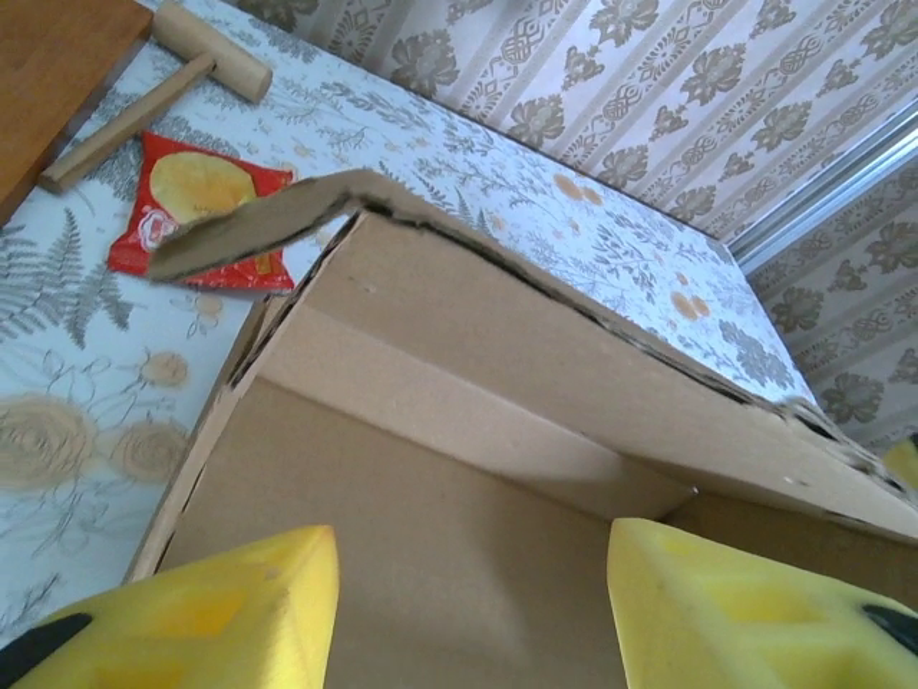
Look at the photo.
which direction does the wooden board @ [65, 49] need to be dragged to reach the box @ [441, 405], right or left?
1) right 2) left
1)
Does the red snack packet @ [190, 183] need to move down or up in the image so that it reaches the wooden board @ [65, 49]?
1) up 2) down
1)
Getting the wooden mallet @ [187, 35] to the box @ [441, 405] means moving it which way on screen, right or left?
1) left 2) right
2)
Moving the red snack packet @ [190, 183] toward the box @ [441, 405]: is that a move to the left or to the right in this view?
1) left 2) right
2)
